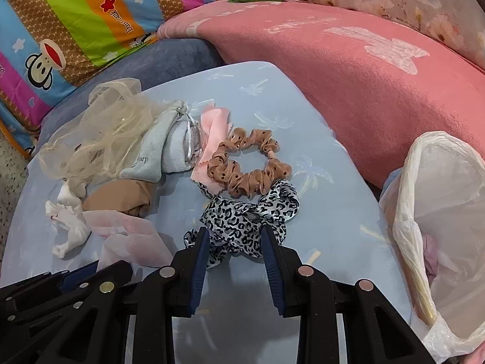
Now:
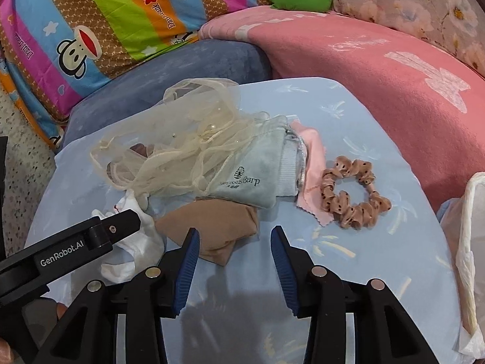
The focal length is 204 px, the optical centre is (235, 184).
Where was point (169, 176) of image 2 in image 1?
[92, 165]
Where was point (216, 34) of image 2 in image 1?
[171, 33]
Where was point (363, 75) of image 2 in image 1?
[296, 52]
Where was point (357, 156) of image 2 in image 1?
[265, 127]
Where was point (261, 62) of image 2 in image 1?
[211, 56]
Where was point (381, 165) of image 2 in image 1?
[292, 134]
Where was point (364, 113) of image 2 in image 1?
[287, 87]
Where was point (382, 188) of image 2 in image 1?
[289, 155]
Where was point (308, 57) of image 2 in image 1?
[247, 44]
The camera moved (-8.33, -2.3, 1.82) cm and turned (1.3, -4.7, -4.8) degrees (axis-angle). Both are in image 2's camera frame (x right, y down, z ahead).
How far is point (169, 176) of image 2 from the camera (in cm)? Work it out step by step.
Same point in image 1: (92, 165)
Lens distortion: too large to triangulate
Depth ~ 19.0 cm
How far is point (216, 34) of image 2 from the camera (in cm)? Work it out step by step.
Same point in image 1: (171, 33)
Lens distortion: too large to triangulate
Depth ~ 68.2 cm
